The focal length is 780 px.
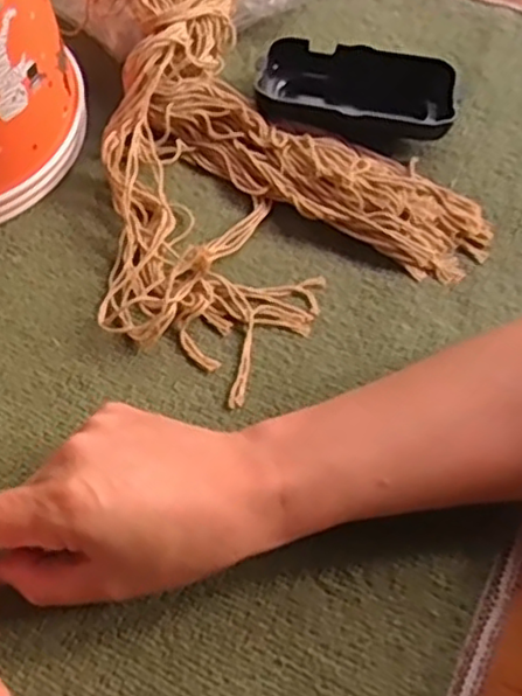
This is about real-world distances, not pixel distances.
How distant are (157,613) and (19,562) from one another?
6.4cm

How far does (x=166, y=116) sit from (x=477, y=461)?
0.246 meters

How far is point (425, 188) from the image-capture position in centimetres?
43.5

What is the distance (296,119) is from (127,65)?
0.333 ft

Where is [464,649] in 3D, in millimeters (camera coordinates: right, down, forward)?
(80, 123, 347)

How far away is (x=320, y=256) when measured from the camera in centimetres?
42.7

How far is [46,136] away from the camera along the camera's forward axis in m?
0.406

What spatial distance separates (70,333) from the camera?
1.287 ft

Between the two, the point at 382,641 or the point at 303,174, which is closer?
the point at 382,641

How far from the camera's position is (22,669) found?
1.055 ft

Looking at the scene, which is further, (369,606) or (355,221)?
(355,221)

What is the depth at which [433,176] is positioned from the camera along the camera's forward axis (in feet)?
1.475

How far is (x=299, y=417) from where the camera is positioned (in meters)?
0.345

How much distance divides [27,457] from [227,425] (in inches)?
3.80

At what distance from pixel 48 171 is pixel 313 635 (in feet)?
0.892

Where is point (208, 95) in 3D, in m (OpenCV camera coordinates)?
(-0.031, -0.146, 0.444)

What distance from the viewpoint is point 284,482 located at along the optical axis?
32.2 centimetres

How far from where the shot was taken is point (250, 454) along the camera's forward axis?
0.328 meters

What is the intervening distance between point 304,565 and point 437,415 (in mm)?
87

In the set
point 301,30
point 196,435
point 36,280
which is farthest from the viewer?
point 301,30

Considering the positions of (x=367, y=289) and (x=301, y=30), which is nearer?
(x=367, y=289)

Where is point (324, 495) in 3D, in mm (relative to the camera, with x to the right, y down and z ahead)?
(23, 58, 325)

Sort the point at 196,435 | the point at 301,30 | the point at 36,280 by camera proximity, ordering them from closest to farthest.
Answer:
the point at 196,435 < the point at 36,280 < the point at 301,30
